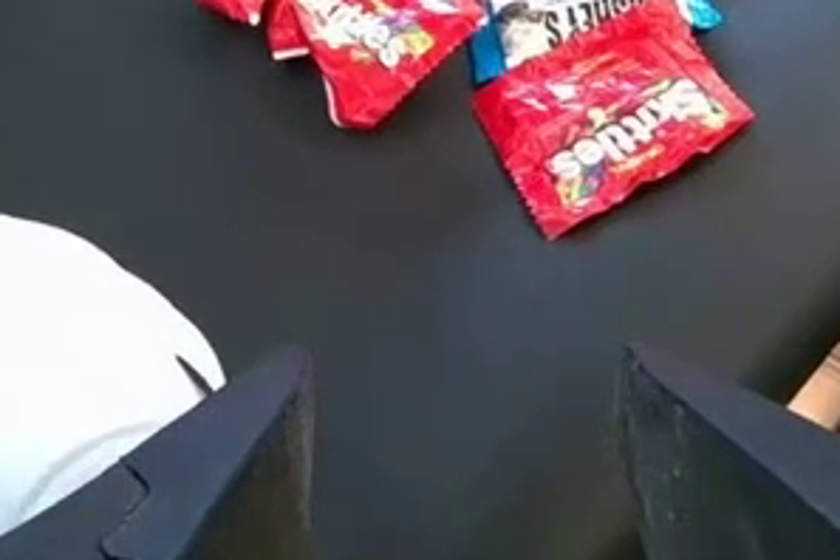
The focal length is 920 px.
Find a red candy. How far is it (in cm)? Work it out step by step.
Position in the image: (615, 108)
Endpoints: (506, 169), (706, 57)
Apparent span = sqrt((706 - 506)**2 + (169 - 57)**2) = 229 px
Physical span ~ 8.3 cm
Distance = focal length * physical span / apparent span = 920 * 8.3 / 229 = 33.3 cm
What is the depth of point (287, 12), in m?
0.358
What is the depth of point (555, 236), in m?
0.319
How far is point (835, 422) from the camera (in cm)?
30.7
